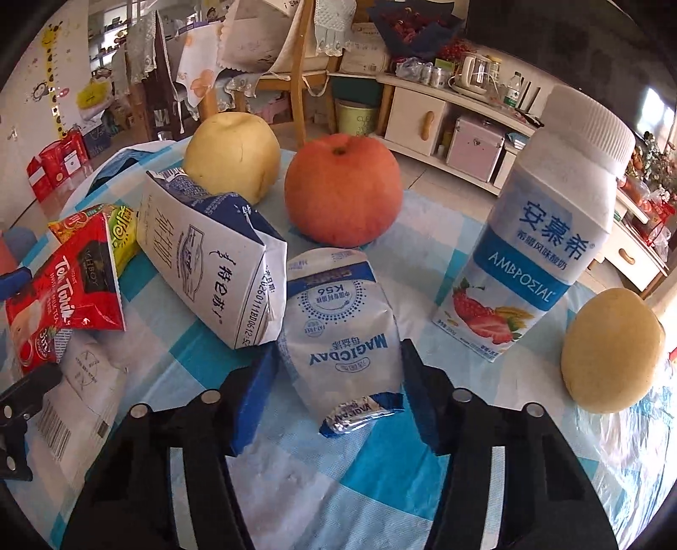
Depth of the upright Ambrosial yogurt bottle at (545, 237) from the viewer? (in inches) 3 in.
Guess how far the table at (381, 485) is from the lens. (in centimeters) 9 cm.
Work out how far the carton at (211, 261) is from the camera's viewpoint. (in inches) 4 in.
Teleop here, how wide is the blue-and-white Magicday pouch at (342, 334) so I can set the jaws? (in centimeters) 5 cm.
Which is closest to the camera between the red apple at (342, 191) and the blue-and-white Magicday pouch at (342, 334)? The blue-and-white Magicday pouch.
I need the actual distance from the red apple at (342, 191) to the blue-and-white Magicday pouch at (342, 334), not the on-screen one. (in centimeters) 7 cm.
